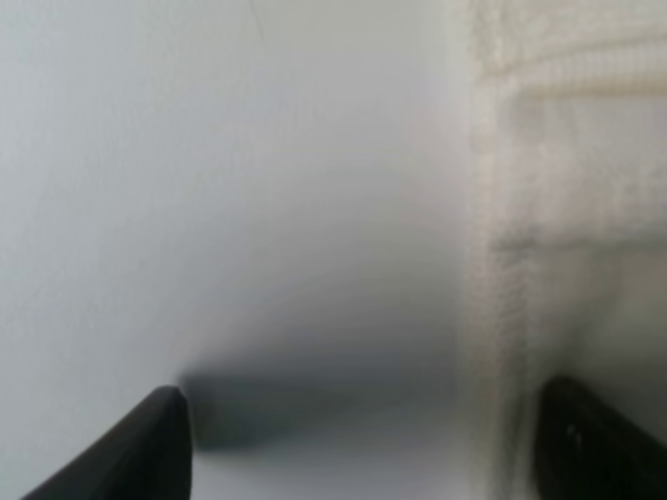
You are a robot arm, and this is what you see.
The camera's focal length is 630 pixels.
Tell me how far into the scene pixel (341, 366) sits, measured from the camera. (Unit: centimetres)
About 12.4 cm

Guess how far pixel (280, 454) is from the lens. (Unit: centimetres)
About 13.2 cm

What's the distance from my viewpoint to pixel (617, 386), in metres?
About 0.122 m

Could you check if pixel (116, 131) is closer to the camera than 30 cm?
Yes

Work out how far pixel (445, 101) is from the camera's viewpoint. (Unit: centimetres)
About 10.6 cm

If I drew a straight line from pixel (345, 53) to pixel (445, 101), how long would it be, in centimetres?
About 1.8 cm

